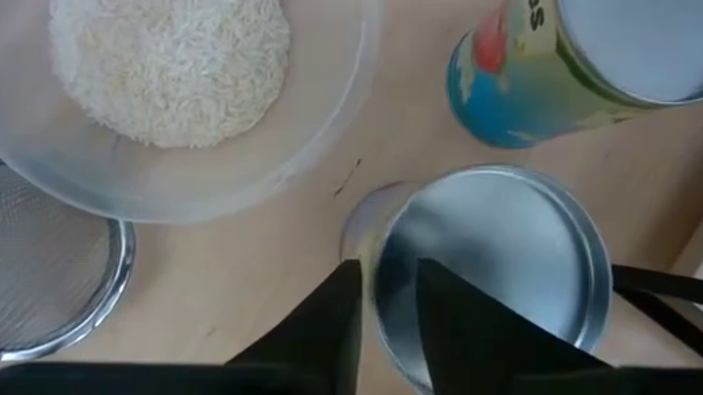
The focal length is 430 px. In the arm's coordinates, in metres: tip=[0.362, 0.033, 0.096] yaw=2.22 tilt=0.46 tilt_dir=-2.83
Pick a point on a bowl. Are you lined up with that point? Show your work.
Bowl: at (126, 180)
Where the gripper would land: (378, 272)
Error right in the picture ≈ -0.089 m
Error up in the picture ≈ 0.032 m
Picture right, in the arm's axes = (cos(yaw), sin(yaw)) = (cos(2.22), sin(2.22)) = (-0.605, 0.797)
Picture up, in the arm's axes = (-sin(yaw), cos(yaw)) = (-0.797, -0.605)
Move = error right * picture right + error up * picture up = -0.089 * (-0.605, 0.797) + 0.032 * (-0.797, -0.605) = (0.028, -0.090) m
New position = tip + move = (0.362, 0.033) + (0.028, -0.090) = (0.390, -0.057) m
Length of the move = sqrt(0.028^2 + (-0.090)^2) = 0.094 m
Lined up (within 0.02 m)? 0.094 >= 0.02, so no
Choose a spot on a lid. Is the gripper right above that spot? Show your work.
Lid: at (492, 222)
Where the gripper would land: (378, 272)
Error right in the picture ≈ 0.033 m
Error up in the picture ≈ 0.014 m
Picture right, in the arm's axes = (cos(yaw), sin(yaw)) = (cos(2.22), sin(2.22)) = (-0.605, 0.797)
Picture up, in the arm's axes = (-sin(yaw), cos(yaw)) = (-0.797, -0.605)
Move = error right * picture right + error up * picture up = 0.033 * (-0.605, 0.797) + 0.014 * (-0.797, -0.605) = (-0.031, 0.018) m
New position = tip + move = (0.362, 0.033) + (-0.031, 0.018) = (0.331, 0.051) m
Length of the move = sqrt((-0.031)^2 + 0.018^2) = 0.036 m
Lined up (within 0.02 m)? 0.036 >= 0.02, so no
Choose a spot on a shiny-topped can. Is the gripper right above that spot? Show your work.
Shiny-topped can: at (618, 37)
Where the gripper would land: (378, 272)
Error right in the picture ≈ 0.069 m
Error up in the picture ≈ 0.067 m
Picture right, in the arm's axes = (cos(yaw), sin(yaw)) = (cos(2.22), sin(2.22)) = (-0.605, 0.797)
Picture up, in the arm's axes = (-sin(yaw), cos(yaw)) = (-0.797, -0.605)
Move = error right * picture right + error up * picture up = 0.069 * (-0.605, 0.797) + 0.067 * (-0.797, -0.605) = (-0.095, 0.014) m
New position = tip + move = (0.362, 0.033) + (-0.095, 0.014) = (0.267, 0.047) m
Length of the move = sqrt((-0.095)^2 + 0.014^2) = 0.096 m
Lined up (within 0.02 m)? 0.096 >= 0.02, so no
